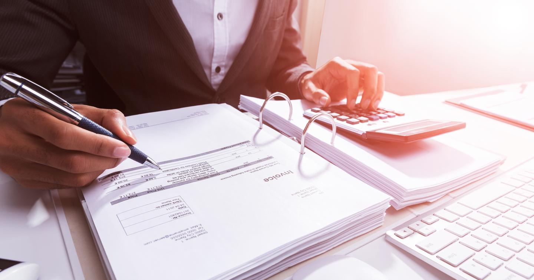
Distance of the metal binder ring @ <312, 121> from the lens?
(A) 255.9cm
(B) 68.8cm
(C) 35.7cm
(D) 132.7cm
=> C
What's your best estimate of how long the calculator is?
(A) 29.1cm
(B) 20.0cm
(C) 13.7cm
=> B
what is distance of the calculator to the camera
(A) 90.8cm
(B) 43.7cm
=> B
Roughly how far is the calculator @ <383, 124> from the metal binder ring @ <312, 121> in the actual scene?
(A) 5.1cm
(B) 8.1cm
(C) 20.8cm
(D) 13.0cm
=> D
